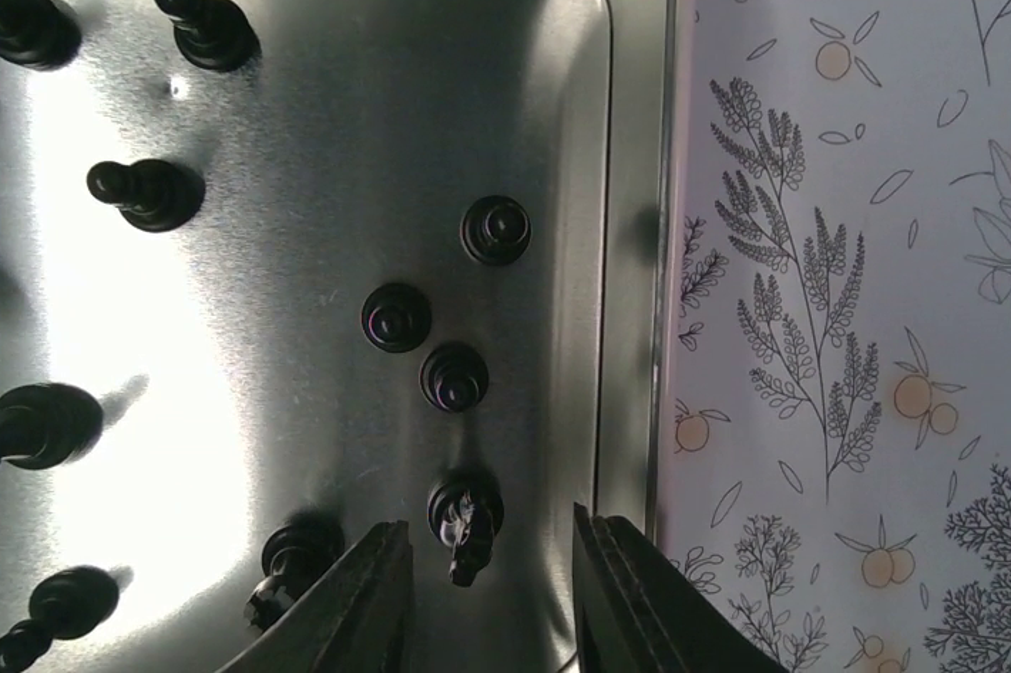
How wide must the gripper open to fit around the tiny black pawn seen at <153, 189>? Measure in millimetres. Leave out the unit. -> 14
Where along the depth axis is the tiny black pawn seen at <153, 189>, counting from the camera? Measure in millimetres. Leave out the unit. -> 125
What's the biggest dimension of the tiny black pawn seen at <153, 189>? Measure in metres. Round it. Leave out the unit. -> 0.02
